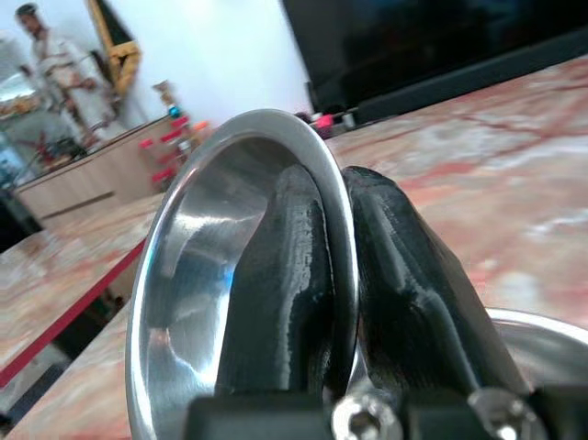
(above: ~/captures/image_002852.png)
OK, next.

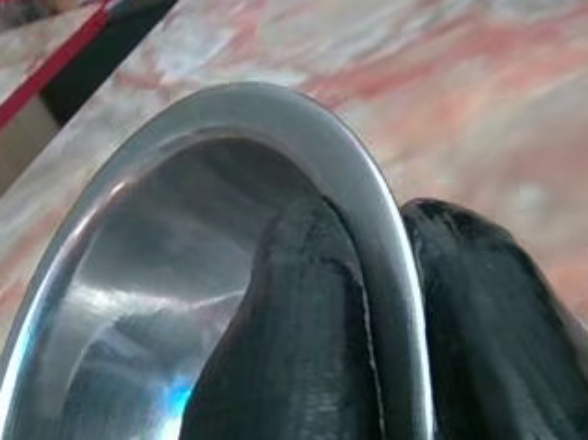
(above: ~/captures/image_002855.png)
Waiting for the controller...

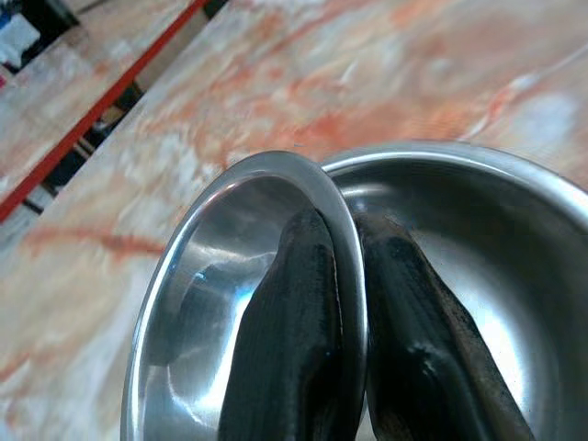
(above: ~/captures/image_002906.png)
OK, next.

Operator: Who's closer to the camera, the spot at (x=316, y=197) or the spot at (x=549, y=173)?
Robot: The spot at (x=316, y=197)
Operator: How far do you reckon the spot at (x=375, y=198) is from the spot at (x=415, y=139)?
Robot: Approximately 0.078 metres
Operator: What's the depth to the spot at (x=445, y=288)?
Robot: Approximately 0.065 metres
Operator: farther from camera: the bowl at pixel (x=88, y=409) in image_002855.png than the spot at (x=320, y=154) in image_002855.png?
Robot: Yes
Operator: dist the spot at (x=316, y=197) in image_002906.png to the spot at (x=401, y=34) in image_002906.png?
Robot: Approximately 0.245 metres
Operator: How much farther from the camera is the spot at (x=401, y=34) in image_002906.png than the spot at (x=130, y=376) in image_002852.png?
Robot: 0.140 metres
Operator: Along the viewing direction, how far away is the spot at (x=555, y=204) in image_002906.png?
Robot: Approximately 0.111 metres
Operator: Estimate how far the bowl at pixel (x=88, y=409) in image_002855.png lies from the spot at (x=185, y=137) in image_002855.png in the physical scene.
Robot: Approximately 0.070 metres
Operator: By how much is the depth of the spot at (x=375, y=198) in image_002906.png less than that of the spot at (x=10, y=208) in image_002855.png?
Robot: 0.419 metres
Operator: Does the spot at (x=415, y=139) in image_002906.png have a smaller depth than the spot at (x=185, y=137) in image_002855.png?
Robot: No
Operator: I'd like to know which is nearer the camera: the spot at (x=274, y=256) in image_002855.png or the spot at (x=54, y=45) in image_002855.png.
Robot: The spot at (x=274, y=256) in image_002855.png
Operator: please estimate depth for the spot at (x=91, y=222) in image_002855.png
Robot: Approximately 0.162 metres
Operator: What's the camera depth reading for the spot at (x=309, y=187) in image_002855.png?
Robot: Approximately 0.100 metres
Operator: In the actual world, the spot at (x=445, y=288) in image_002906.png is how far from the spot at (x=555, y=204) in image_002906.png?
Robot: Approximately 0.072 metres
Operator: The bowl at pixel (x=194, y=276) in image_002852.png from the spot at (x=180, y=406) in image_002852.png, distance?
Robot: Approximately 0.051 metres
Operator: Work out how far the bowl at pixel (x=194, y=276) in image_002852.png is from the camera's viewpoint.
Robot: Approximately 0.162 metres
